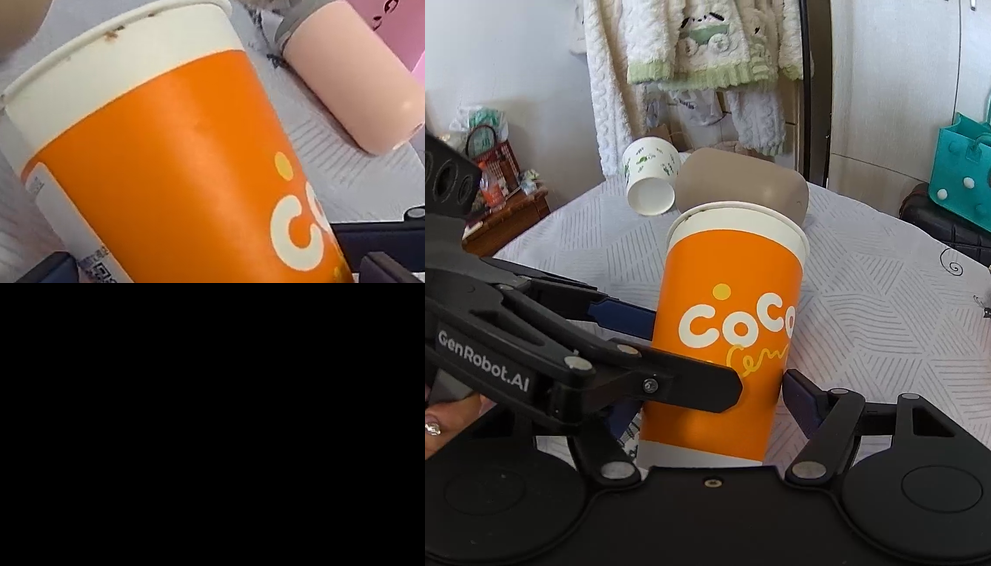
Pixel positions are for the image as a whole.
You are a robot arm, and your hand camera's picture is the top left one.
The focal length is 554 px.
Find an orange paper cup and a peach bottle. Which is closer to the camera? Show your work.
Orange paper cup: pixel (201, 194), depth ≈ 13.1 cm
Peach bottle: pixel (356, 78), depth ≈ 35.5 cm
Depths: 13.1 < 35.5
Closer to the camera: orange paper cup
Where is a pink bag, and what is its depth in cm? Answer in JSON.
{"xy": [400, 8], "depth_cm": 93.2}
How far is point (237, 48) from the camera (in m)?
0.149
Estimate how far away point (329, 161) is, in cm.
33.6
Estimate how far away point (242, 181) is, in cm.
13.6
